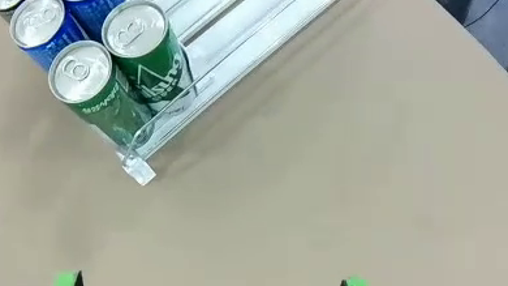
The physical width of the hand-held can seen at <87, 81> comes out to 4.8 centimeters.
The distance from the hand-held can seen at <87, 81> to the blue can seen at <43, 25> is 7.2 centimeters.
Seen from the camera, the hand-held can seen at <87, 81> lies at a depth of 33.8 centimeters.
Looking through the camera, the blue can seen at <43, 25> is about 35.9 centimeters away.
